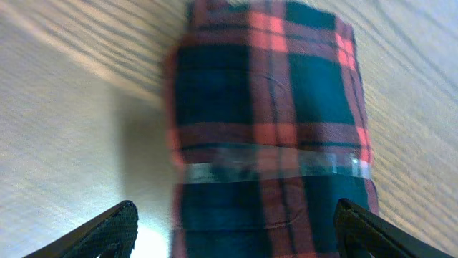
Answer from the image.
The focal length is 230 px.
The remaining forward travel before the fingers are even with the plaid cloth located at (268, 107) is 7.3cm.
From the hand camera's perspective, the plaid cloth located at (268, 107) is offset from the gripper centerline by 1.8cm up.
